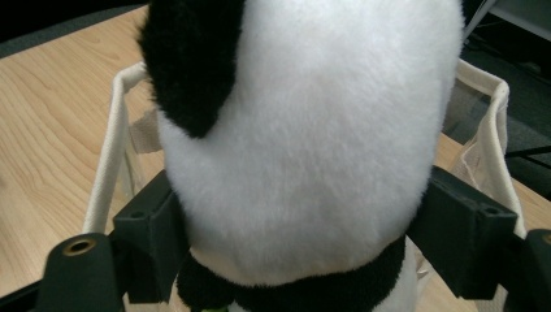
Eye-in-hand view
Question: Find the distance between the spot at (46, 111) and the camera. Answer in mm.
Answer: Around 334 mm.

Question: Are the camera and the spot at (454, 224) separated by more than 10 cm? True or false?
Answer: False.

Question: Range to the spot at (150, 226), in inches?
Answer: Around 2.5 in.

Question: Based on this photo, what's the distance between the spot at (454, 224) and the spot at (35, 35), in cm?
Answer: Around 149.6 cm.

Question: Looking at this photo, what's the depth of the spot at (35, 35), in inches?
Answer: Around 43.0 in.

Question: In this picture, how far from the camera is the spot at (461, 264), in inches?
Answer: Around 2.7 in.

